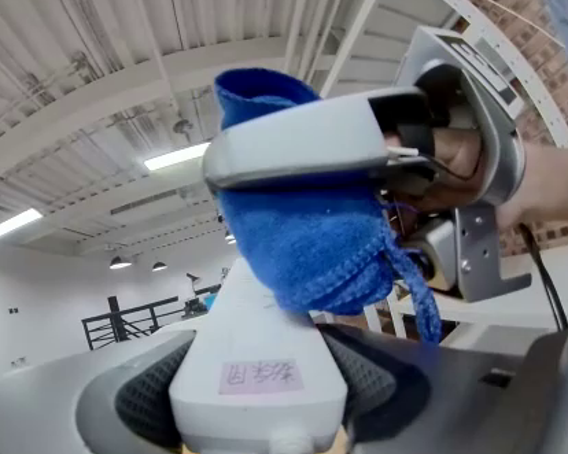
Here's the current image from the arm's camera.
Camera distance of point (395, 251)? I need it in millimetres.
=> Around 99 millimetres.
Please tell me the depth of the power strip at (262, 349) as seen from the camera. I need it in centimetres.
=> Approximately 6.6 centimetres.
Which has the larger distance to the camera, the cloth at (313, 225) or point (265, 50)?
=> That's point (265, 50).
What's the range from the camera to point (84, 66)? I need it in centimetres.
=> Somewhere near 85.2 centimetres.
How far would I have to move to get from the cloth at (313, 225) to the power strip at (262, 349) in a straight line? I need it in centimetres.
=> 5.8 centimetres or so.
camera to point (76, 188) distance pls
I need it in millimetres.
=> 1950 millimetres from the camera.
